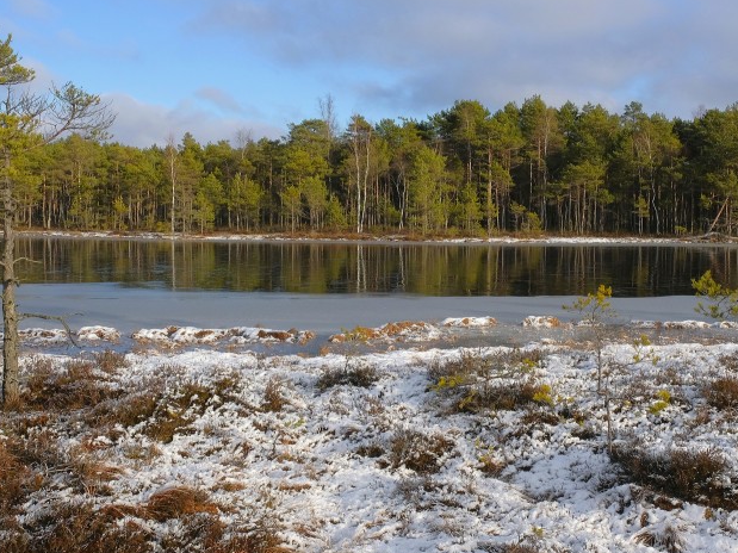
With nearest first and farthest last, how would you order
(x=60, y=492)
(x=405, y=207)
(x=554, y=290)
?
1. (x=60, y=492)
2. (x=554, y=290)
3. (x=405, y=207)

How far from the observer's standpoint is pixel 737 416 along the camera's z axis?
8.49 meters

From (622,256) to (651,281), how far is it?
17846 millimetres

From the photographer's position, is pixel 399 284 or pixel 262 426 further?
pixel 399 284

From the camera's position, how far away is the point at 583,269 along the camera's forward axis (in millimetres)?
37220

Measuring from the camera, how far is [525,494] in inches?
281

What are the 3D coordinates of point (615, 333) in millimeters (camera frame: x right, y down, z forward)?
(6461, 1475, 16825)

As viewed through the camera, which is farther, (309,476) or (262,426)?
(262,426)

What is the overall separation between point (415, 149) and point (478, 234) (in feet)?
44.1

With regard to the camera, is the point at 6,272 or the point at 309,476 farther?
the point at 6,272

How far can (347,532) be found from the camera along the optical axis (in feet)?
21.1

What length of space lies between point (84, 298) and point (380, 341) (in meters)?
13.3

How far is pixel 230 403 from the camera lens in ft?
33.0

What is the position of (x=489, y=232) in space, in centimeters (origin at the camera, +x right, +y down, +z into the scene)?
(1395, -503, 7471)

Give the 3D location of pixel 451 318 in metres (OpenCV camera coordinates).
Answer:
(2.48, 1.25, 19.50)

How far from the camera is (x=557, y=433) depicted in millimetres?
8491

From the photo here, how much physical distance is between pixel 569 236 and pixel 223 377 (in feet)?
227

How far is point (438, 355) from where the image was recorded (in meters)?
13.3

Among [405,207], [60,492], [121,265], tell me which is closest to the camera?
[60,492]

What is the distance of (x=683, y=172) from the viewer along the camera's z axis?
74.6m

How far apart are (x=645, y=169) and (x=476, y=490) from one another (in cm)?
7825

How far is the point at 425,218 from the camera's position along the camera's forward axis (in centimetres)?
7271

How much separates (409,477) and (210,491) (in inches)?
86.8
